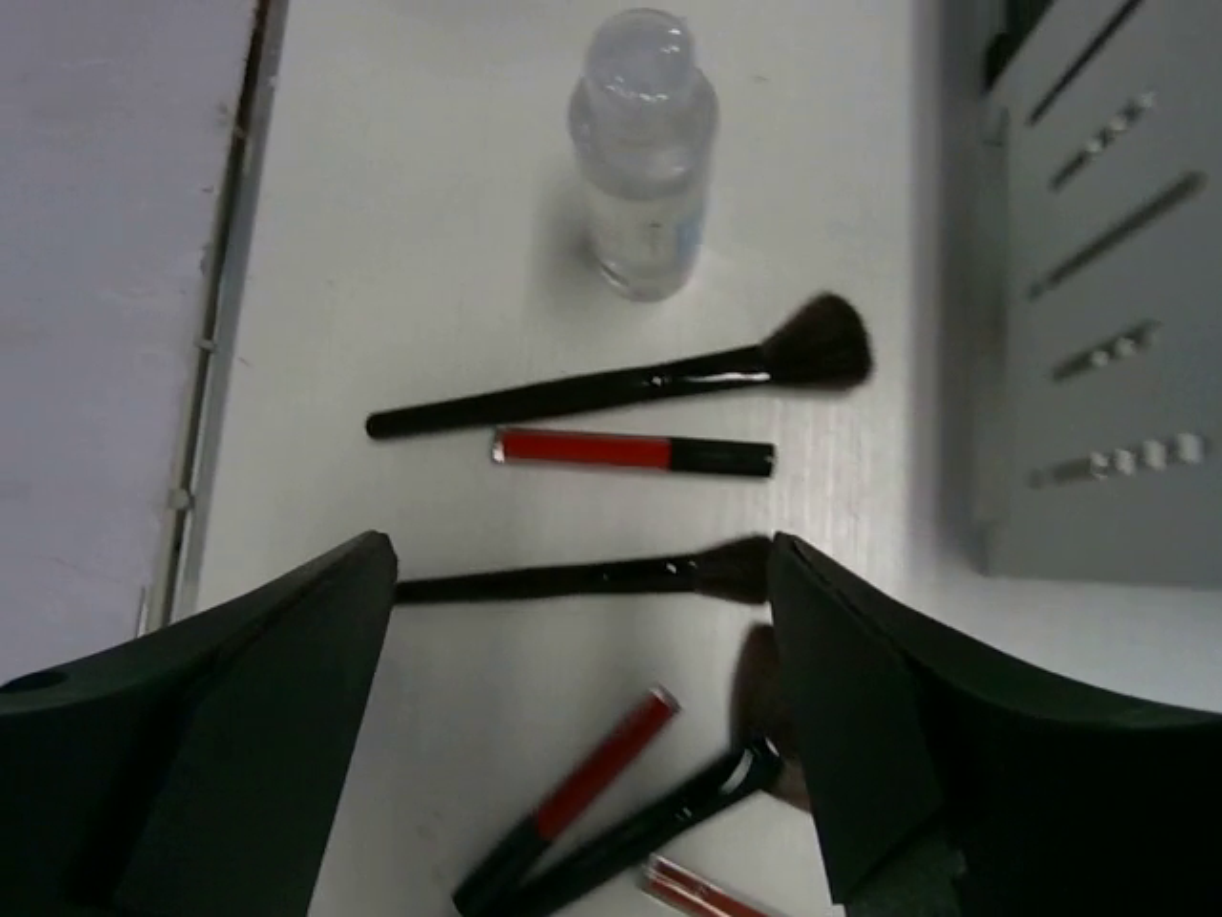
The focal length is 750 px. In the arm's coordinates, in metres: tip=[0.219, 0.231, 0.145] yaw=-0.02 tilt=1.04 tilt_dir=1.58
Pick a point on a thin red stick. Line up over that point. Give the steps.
Thin red stick: pixel (634, 453)
Where the gripper would land: (608, 569)
Error right in the image ≈ 0.009 m
Error up in the image ≈ 0.042 m
Image right, in the arm's axes = (cos(yaw), sin(yaw)) = (cos(-0.02), sin(-0.02)) = (1.000, -0.020)
Image up, in the arm's axes = (-sin(yaw), cos(yaw)) = (0.020, 1.000)
Move = error right · image right + error up · image up = 0.009 · (1.000, -0.020) + 0.042 · (0.020, 1.000) = (0.010, 0.042) m
New position = tip + move = (0.219, 0.231) + (0.010, 0.042) = (0.229, 0.273) m
Length of the move = √(0.010² + 0.042²) = 0.043 m
Already lined up (within 0.02 m)? 0.043 ≥ 0.02, so no
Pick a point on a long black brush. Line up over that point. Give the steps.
Long black brush: pixel (621, 383)
Where the gripper would land: (608, 569)
Error right in the image ≈ 0.004 m
Error up in the image ≈ 0.069 m
Image right, in the arm's axes = (cos(yaw), sin(yaw)) = (cos(-0.02), sin(-0.02)) = (1.000, -0.020)
Image up, in the arm's axes = (-sin(yaw), cos(yaw)) = (0.020, 1.000)
Move = error right · image right + error up · image up = 0.004 · (1.000, -0.020) + 0.069 · (0.020, 1.000) = (0.005, 0.069) m
New position = tip + move = (0.219, 0.231) + (0.005, 0.069) = (0.224, 0.300) m
Length of the move = √(0.005² + 0.069²) = 0.069 m
Already lined up (within 0.02 m)? 0.069 ≥ 0.02, so no
